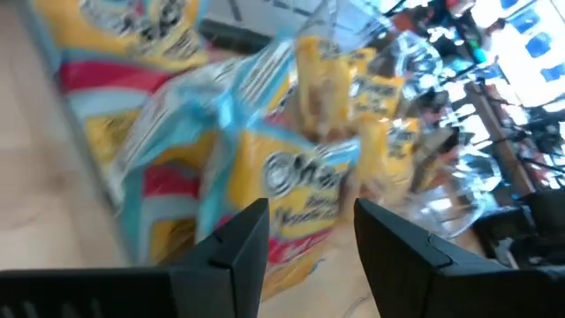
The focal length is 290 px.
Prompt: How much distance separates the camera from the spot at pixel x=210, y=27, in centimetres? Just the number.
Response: 26.3

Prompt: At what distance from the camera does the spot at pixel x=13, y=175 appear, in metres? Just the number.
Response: 0.142

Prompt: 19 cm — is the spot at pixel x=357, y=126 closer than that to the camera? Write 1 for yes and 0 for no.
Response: 0

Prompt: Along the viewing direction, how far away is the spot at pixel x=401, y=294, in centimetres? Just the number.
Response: 7.1

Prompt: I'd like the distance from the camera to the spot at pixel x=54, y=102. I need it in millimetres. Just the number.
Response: 167

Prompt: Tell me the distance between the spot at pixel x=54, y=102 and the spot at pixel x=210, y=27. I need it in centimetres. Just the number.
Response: 14.7

